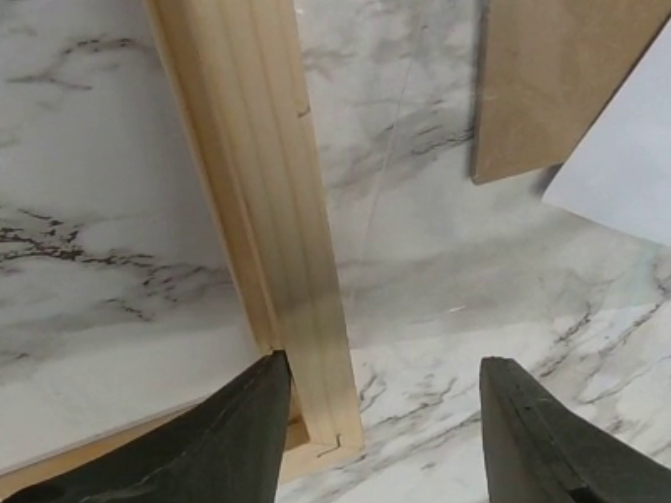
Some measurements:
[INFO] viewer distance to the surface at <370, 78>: 13.2 cm
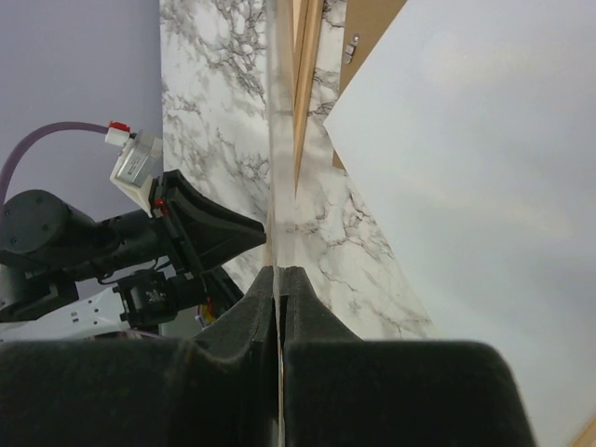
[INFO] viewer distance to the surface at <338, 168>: 33.8 cm
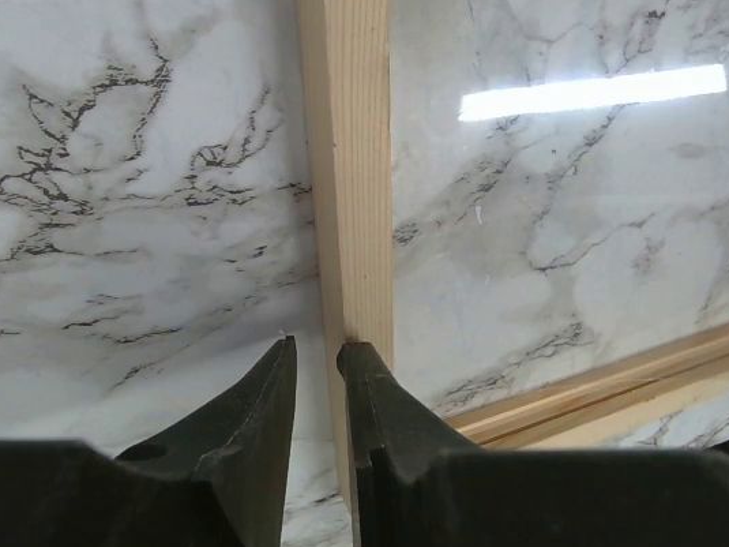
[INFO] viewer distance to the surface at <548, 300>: 20.2 cm
